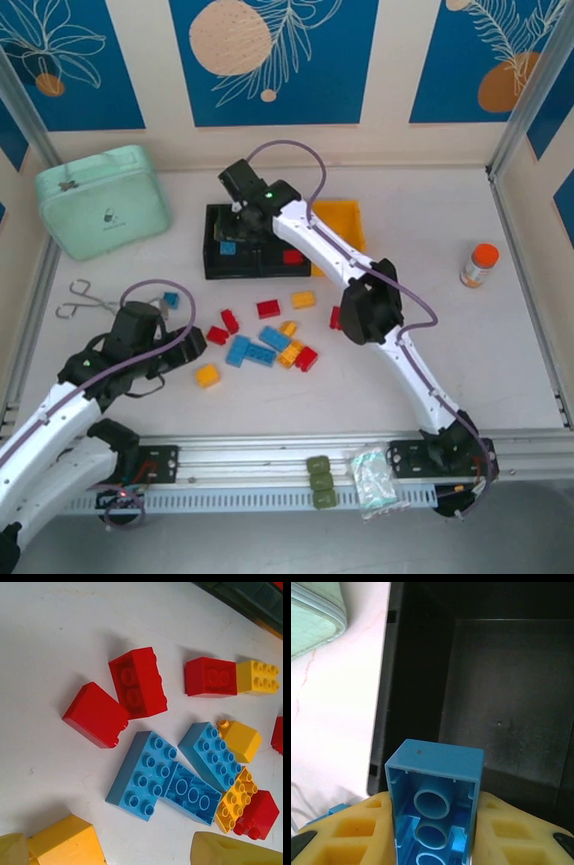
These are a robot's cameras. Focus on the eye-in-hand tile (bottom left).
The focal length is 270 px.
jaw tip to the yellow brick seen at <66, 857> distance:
75 mm
